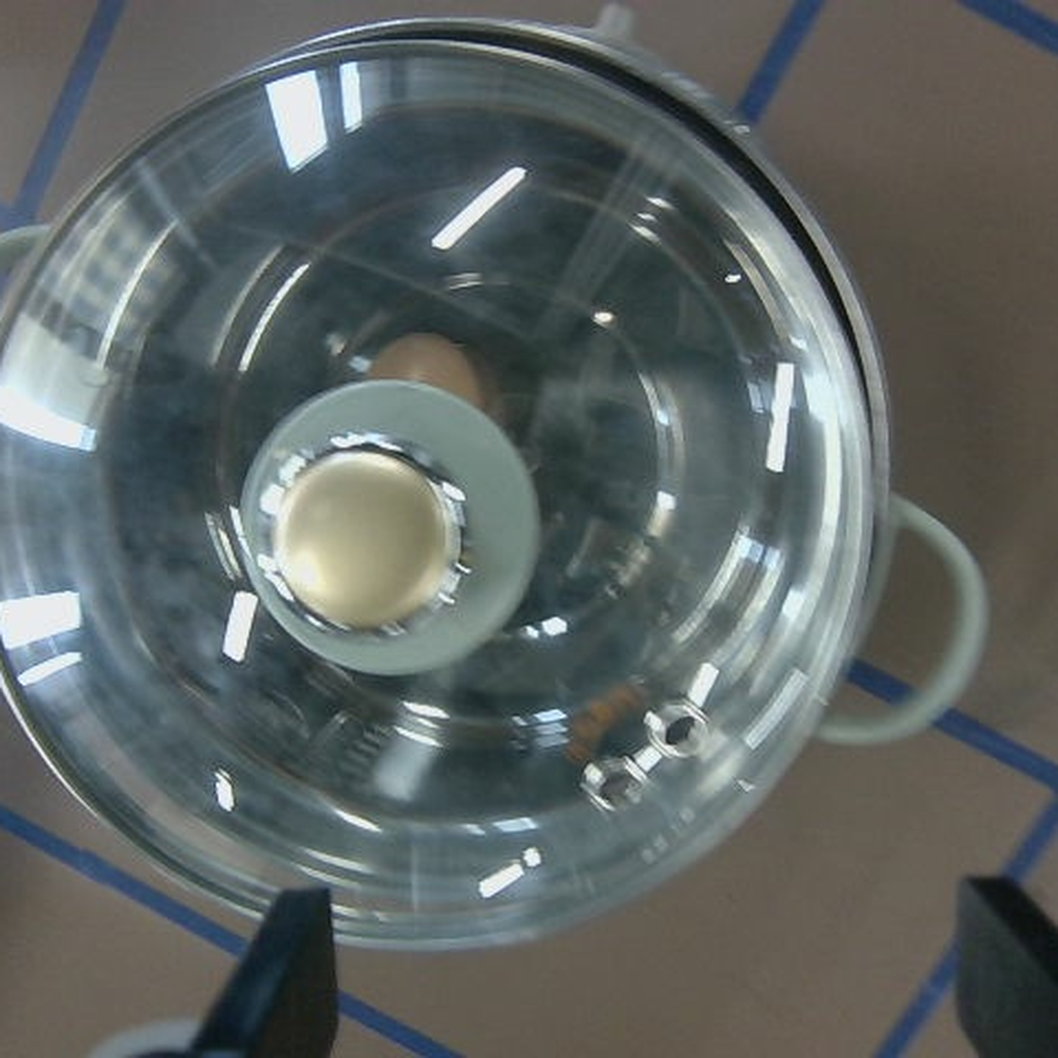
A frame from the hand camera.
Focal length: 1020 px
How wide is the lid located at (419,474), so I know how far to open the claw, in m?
0.242 m.
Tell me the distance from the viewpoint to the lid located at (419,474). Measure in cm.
22.0 cm.
